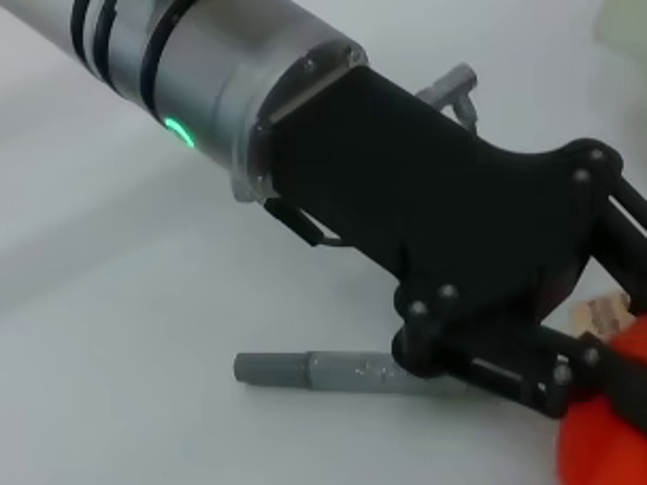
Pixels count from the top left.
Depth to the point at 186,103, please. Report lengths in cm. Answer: 42cm.
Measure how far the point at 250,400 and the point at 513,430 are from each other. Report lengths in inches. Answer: 4in.
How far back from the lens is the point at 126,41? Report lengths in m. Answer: 0.43m.
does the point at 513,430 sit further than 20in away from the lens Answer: No.
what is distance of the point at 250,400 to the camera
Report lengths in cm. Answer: 49cm.
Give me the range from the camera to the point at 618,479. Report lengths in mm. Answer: 345mm.
